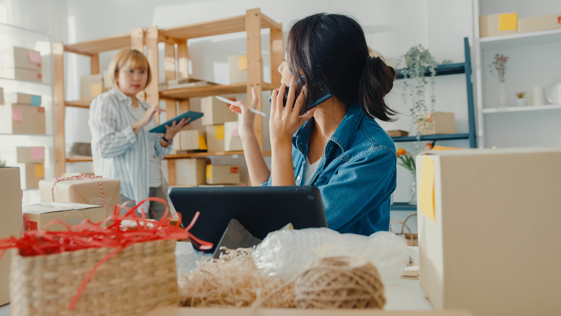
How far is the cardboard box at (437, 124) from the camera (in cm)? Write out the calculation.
Endpoints: (415, 124), (454, 122)
Actual size ≈ 26.2 cm
Size in the image = √((454 - 415)² + (124 - 122)²) = 39 px
Focal length ≈ 370 px
Distance = focal length · actual size / size in the image = 370 · 26.2 / 39 = 248.6 cm
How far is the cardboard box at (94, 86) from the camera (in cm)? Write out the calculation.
Endpoints: (80, 93), (111, 85)
Actual size ≈ 27.7 cm
Size in the image = √((111 - 80)² + (93 - 85)²) = 32 px
Distance = focal length · actual size / size in the image = 370 · 27.7 / 32 = 320.3 cm
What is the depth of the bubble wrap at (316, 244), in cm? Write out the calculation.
Endpoints: (252, 253), (408, 256)
Actual size ≈ 22.4 cm
Size in the image = √((408 - 252)² + (256 - 253)²) = 156 px
Distance = focal length · actual size / size in the image = 370 · 22.4 / 156 = 53.1 cm
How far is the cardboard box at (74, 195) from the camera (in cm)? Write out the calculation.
Endpoints: (39, 187), (119, 199)
Actual size ≈ 23.1 cm
Size in the image = √((119 - 39)² + (199 - 187)²) = 81 px
Distance = focal length · actual size / size in the image = 370 · 23.1 / 81 = 105.5 cm
